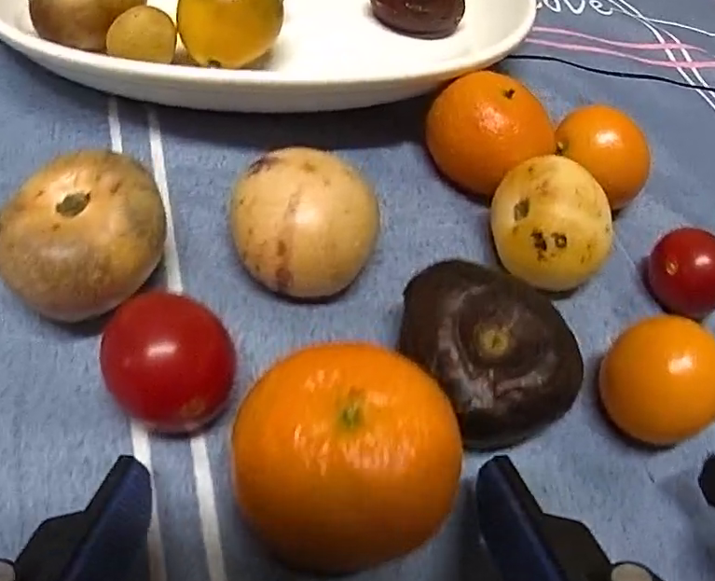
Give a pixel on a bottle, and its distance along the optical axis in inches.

I can't find the bottle in this picture.

Can the camera see the big round orange tangerine right now?

Yes.

